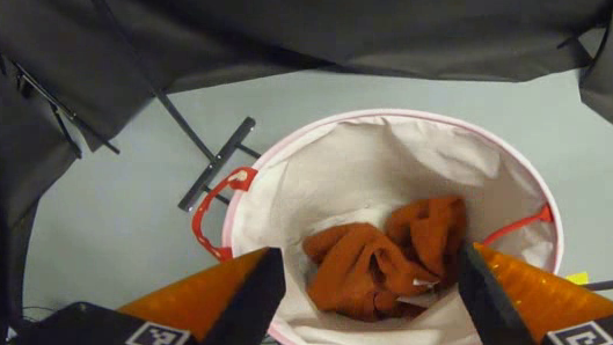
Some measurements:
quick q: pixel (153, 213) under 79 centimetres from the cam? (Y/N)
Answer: N
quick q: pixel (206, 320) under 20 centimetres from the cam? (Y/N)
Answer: Y
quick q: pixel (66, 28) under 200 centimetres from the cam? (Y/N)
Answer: Y
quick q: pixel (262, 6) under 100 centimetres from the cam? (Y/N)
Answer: Y
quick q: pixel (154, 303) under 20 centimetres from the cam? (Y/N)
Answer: Y
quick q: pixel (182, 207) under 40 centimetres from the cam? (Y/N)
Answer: N
